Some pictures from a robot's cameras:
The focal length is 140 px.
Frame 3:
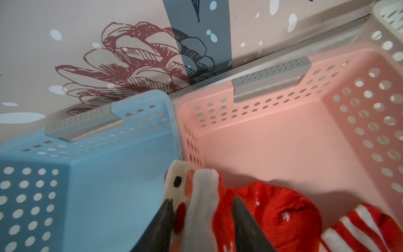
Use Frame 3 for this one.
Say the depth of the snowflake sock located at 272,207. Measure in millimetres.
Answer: 156 millimetres.
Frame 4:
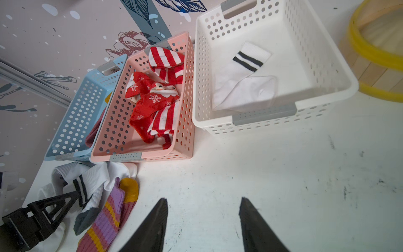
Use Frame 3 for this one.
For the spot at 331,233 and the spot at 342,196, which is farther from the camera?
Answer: The spot at 342,196.
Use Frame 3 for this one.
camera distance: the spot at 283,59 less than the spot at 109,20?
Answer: No.
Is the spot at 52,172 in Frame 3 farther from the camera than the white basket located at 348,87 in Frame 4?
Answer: Yes.
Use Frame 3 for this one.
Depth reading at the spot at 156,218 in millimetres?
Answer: 76 millimetres.
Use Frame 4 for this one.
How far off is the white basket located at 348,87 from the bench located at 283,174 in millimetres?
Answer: 135 millimetres.
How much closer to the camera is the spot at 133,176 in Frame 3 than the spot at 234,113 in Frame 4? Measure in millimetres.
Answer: 85 millimetres.
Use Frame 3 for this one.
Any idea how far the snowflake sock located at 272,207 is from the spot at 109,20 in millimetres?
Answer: 274 millimetres.
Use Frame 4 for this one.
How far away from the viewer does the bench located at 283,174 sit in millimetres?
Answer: 222 millimetres.
